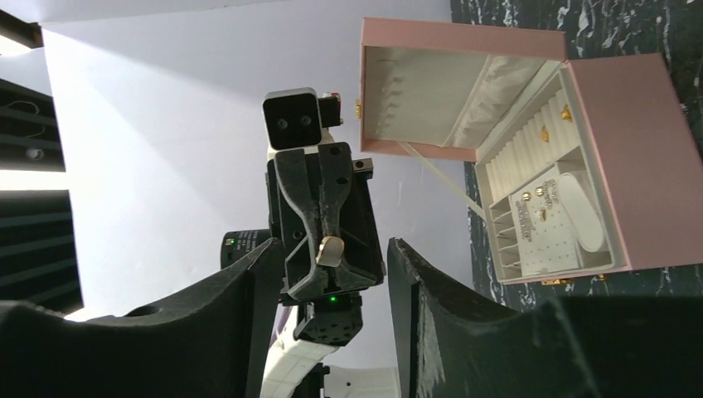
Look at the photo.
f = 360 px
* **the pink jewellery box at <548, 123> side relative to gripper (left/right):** right
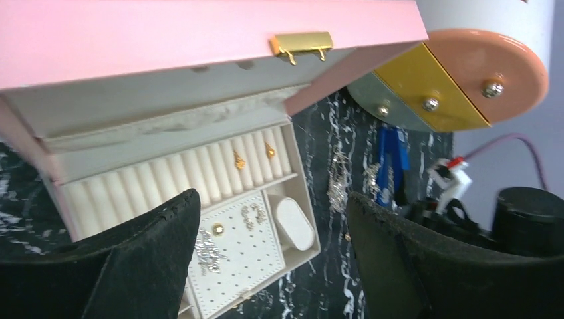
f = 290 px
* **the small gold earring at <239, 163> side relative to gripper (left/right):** left
